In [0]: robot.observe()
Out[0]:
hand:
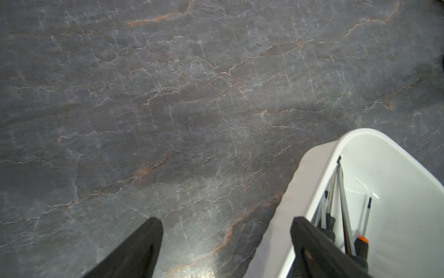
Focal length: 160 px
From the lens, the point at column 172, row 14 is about 20.1 cm away.
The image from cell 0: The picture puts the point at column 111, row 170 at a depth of 16.1 cm.
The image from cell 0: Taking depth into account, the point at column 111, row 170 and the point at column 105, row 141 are 3.0 cm apart.
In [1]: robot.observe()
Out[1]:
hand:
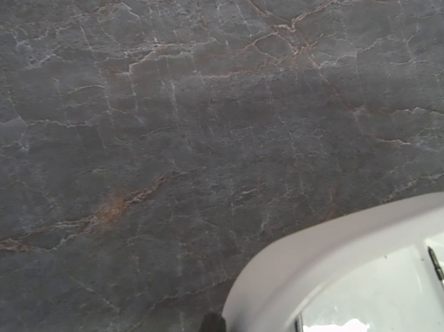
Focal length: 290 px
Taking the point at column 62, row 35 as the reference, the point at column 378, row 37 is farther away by 3.8 cm.
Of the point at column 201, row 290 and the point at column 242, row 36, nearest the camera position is the point at column 201, row 290.
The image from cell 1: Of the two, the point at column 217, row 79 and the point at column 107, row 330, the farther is the point at column 217, row 79.
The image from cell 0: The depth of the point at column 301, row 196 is 15.0 cm.
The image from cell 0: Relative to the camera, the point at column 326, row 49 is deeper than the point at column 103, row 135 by 7.9 cm.
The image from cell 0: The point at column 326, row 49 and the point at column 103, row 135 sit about 32.5 cm from each other.
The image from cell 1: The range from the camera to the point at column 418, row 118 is 19.4 cm.
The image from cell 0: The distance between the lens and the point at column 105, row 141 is 16.4 cm.
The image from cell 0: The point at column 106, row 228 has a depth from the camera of 15.3 cm.
